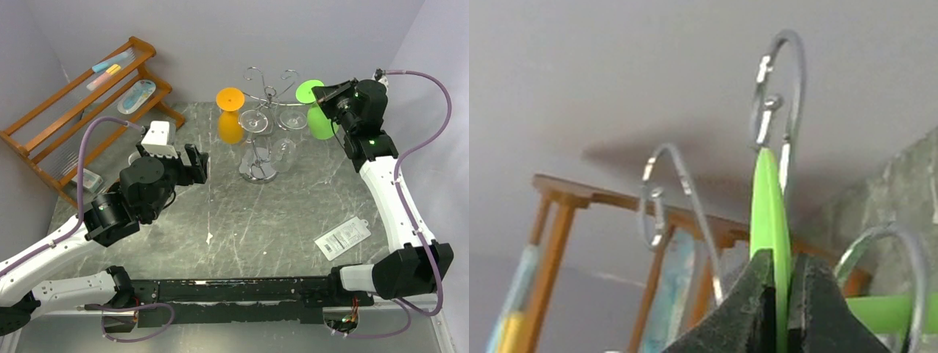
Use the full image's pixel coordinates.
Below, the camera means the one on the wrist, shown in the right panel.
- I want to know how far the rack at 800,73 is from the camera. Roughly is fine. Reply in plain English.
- Around 58 centimetres.
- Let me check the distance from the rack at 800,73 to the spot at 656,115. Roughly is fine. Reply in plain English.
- It comes to 16 centimetres.
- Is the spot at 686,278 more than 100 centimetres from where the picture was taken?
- no
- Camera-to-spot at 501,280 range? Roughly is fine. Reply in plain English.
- 97 centimetres from the camera.
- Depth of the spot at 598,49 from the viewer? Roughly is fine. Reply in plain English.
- Approximately 60 centimetres.
